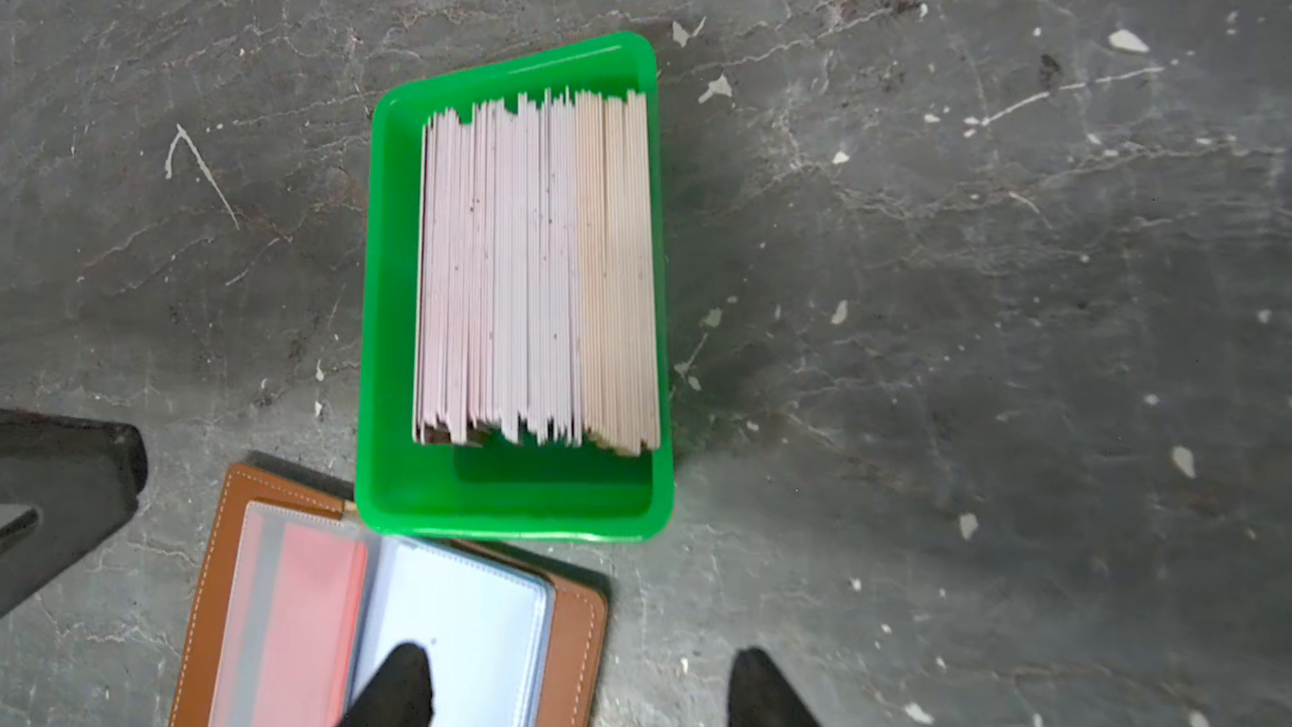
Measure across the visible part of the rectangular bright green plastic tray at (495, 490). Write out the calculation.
Physical size ≈ 13.1 cm
Opposite edges: (514, 60), (514, 537)
Size in the image = 537 − 60 = 477 px
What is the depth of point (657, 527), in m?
0.159
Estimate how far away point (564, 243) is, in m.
0.165
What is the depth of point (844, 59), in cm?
20.0
